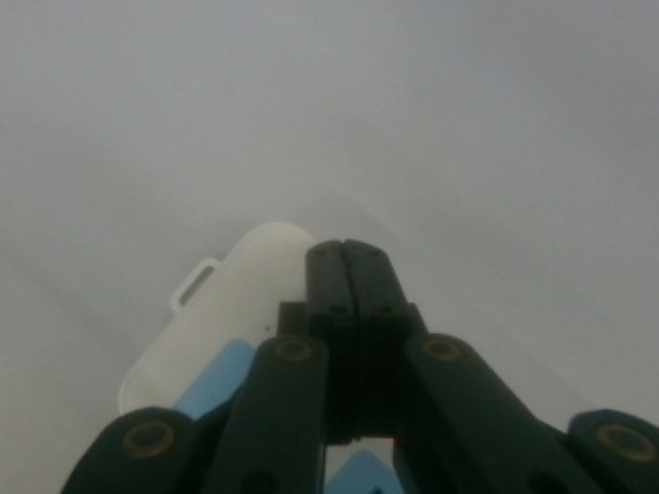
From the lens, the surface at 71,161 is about 14.5 centimeters away.
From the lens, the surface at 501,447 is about 5.2 centimeters away.
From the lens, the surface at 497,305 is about 14.5 centimeters away.
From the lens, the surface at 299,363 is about 6.9 centimeters away.
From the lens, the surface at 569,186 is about 14.5 centimeters away.
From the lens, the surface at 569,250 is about 14.5 centimeters away.
